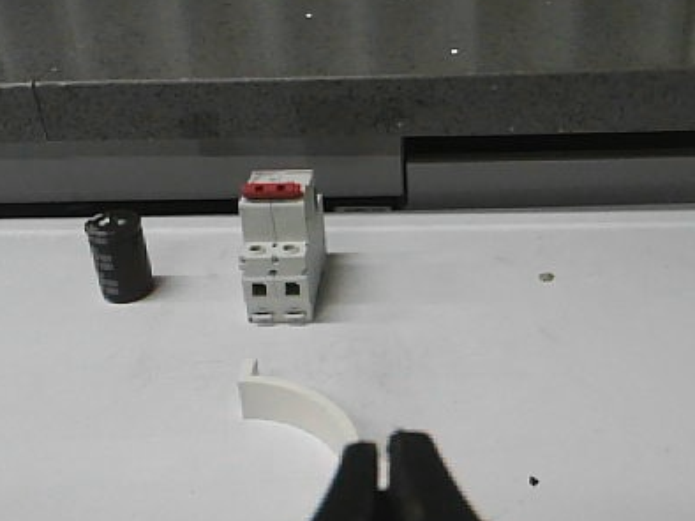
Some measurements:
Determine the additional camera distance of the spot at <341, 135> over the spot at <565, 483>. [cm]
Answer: 18.9 centimetres.
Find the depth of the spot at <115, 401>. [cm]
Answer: 42.4 centimetres.
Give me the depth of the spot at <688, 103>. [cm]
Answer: 50.7 centimetres.
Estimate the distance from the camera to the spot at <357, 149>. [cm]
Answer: 56.5 centimetres.
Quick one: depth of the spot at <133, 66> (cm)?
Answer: 56.9 centimetres.
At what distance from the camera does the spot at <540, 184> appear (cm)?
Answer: 56.6 centimetres.
